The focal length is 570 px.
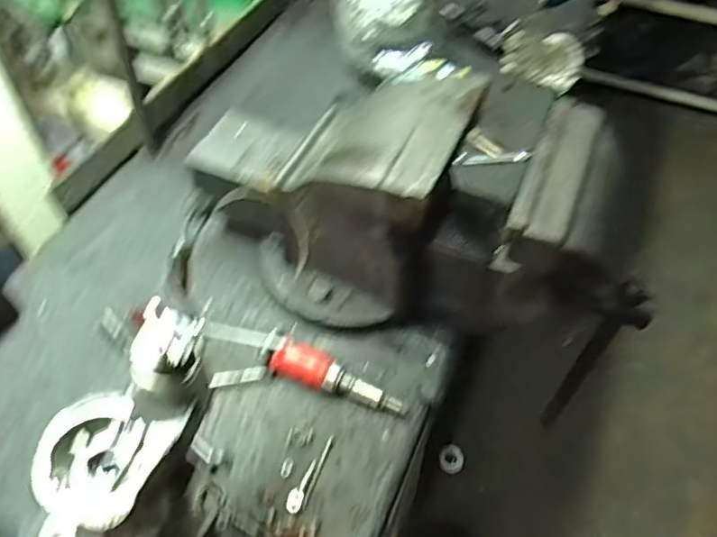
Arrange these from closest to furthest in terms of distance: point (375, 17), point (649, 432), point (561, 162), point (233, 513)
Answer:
point (561, 162), point (233, 513), point (375, 17), point (649, 432)

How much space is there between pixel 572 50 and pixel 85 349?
1.053 metres

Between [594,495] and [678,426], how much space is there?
1.234 ft

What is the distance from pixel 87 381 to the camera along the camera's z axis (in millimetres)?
719

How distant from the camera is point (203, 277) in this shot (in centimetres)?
79.4

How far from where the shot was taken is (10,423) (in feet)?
2.164

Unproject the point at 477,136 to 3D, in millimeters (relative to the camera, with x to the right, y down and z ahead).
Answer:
(210, -233, 1014)

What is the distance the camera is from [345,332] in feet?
2.442

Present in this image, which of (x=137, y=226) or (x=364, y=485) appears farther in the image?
(x=137, y=226)

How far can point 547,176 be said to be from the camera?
1.774ft

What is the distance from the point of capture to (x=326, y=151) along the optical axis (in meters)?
0.637

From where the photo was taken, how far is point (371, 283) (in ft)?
2.357

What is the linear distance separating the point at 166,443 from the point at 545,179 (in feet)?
1.303

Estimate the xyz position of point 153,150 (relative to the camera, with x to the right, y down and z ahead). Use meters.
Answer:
(-0.335, -0.193, 0.941)

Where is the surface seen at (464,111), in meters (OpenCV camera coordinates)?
(0.109, -0.161, 0.589)

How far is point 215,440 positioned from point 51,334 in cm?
27.1

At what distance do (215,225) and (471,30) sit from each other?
70.3 cm

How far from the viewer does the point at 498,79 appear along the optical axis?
1.126 metres

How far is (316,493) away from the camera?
2.074 feet

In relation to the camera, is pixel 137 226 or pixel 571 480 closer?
pixel 137 226

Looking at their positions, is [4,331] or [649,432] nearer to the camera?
[4,331]

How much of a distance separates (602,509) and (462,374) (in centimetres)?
47.4

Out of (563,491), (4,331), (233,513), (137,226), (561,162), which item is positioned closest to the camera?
(561,162)
